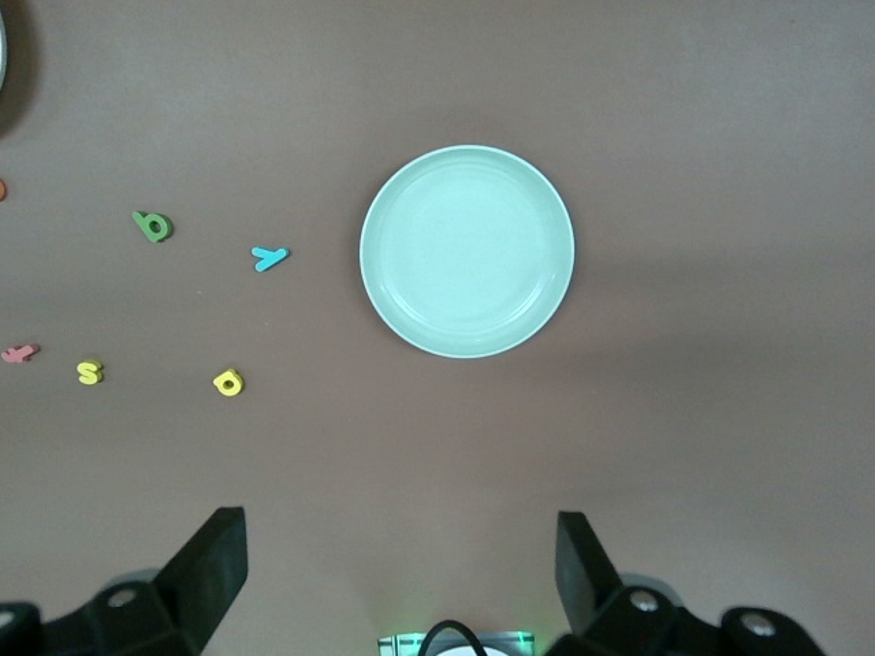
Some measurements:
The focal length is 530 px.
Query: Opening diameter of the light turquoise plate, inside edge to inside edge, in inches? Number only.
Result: 7.4
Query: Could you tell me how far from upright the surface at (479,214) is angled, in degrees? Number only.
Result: 88
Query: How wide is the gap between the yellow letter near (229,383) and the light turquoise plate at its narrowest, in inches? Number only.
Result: 6.5
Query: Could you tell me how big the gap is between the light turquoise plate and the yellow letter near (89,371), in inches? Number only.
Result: 11.5
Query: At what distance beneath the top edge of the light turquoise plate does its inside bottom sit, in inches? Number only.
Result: 0.7
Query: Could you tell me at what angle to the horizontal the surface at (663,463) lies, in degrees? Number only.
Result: 0
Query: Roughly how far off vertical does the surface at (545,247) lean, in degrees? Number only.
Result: 63
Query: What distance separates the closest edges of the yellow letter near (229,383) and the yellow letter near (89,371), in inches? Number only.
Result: 4.5
